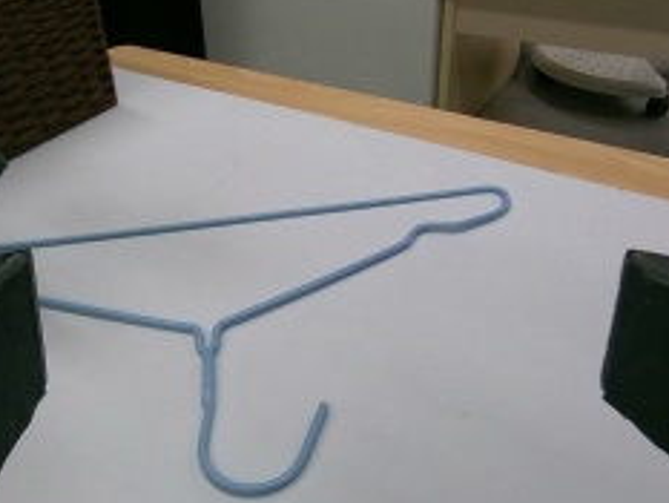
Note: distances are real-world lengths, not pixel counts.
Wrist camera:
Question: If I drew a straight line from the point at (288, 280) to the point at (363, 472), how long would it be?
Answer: approximately 12.8 cm

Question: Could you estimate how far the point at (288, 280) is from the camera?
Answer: approximately 35.8 cm

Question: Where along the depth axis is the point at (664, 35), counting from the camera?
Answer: approximately 131.3 cm

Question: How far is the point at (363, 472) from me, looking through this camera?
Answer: approximately 26.0 cm

